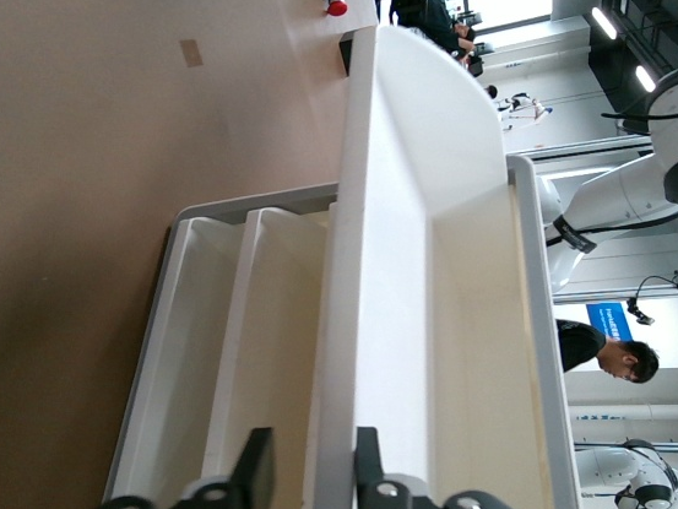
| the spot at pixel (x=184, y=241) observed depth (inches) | 15.3 |
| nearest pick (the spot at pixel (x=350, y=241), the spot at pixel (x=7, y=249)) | spot at pixel (x=350, y=241) |
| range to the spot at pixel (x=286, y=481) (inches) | 12.1 |
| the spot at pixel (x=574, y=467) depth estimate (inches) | 8.9 |
